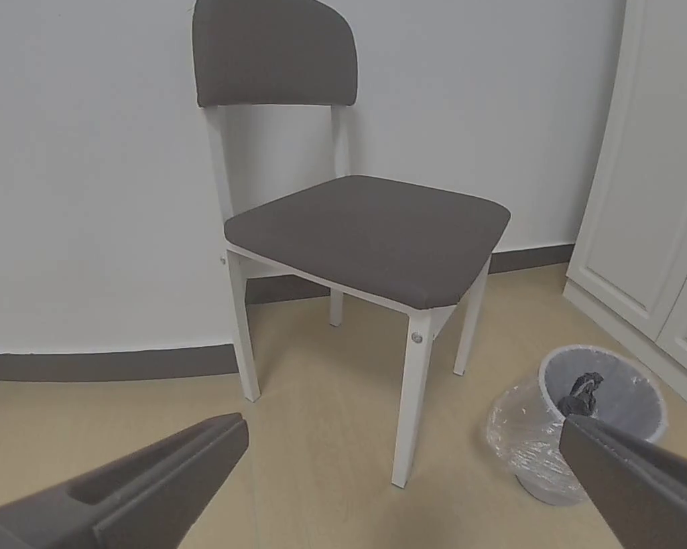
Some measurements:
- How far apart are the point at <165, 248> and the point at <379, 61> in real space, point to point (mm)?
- 675mm
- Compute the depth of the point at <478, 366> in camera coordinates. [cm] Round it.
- 84cm
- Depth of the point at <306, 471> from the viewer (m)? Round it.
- 0.62m
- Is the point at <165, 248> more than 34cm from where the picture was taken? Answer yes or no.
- yes
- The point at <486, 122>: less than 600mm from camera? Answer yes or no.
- no
